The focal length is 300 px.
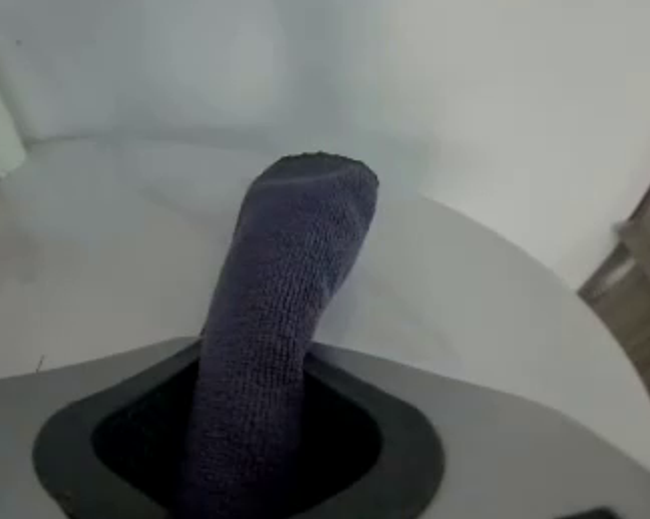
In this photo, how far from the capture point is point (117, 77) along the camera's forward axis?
0.719 feet

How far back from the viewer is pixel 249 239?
3.99 inches

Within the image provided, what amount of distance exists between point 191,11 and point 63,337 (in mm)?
274

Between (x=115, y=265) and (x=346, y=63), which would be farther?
(x=346, y=63)

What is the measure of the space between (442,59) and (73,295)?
1.226 feet

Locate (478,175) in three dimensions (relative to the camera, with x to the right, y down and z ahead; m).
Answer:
(0.213, -0.105, 0.402)

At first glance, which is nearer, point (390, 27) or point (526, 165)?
point (390, 27)

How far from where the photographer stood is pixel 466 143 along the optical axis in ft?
1.166

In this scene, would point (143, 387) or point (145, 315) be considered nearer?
point (143, 387)

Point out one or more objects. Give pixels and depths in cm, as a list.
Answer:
- dark blue-grey knitted cloth (277,309): 9.2 cm

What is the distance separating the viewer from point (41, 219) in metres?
0.180

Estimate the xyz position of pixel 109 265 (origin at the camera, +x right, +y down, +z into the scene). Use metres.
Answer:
(-0.132, 0.009, 0.161)

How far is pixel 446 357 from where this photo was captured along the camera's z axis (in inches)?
5.57

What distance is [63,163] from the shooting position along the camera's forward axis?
0.742 feet

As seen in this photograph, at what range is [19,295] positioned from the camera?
0.462 ft

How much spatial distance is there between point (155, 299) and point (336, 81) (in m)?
0.255

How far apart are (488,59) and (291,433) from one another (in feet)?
1.189

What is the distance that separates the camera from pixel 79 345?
0.427 ft
